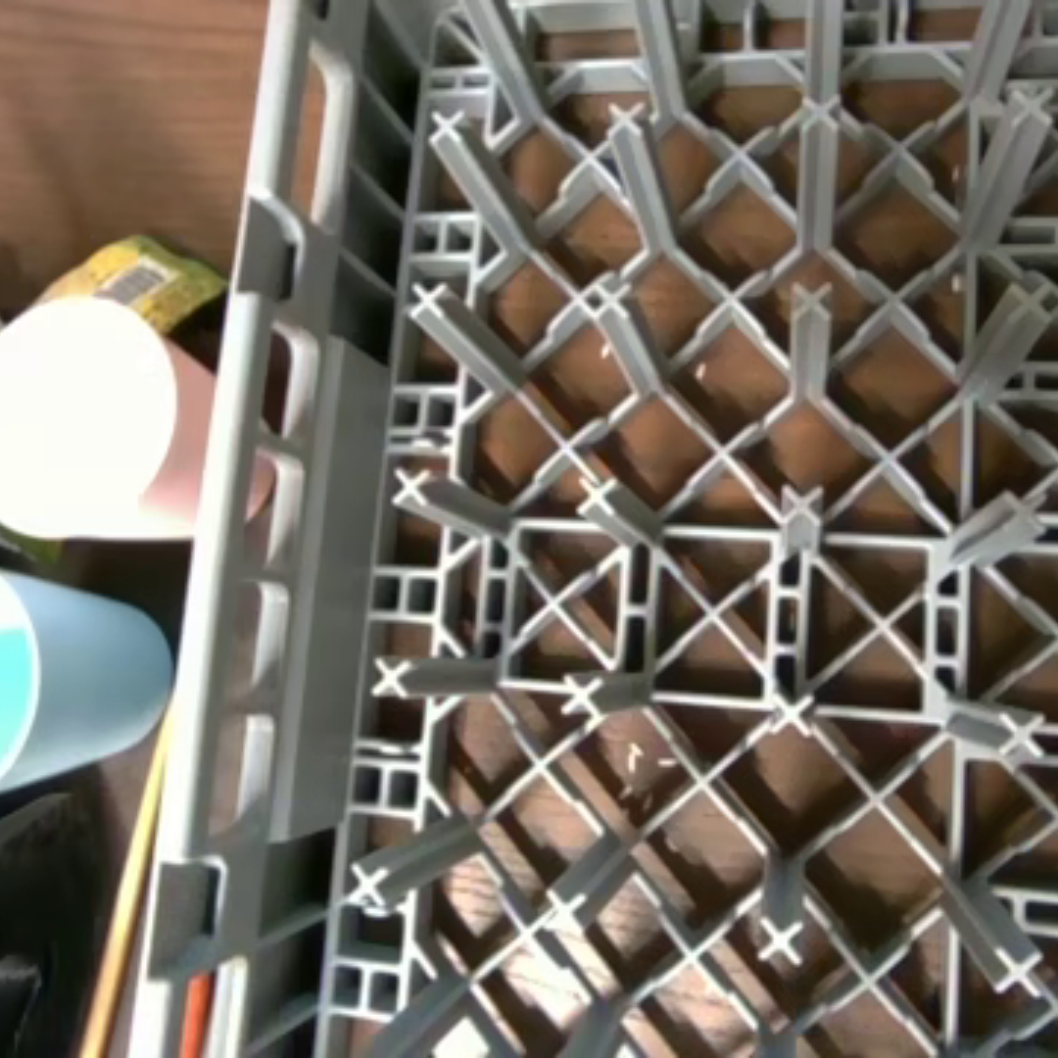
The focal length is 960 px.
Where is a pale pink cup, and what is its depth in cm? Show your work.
Position in the image: (83, 427)
Edge pixels: (74, 537), (96, 297)
Apparent span = √((96 - 74)² + (537 - 297)²) = 241 px
Real span ≈ 7.6 cm
Depth = focal length · real span / apparent span = 960 · 7.6 / 241 = 30.3 cm
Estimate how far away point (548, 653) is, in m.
0.331
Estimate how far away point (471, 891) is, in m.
0.331
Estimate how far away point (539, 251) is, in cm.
35.0
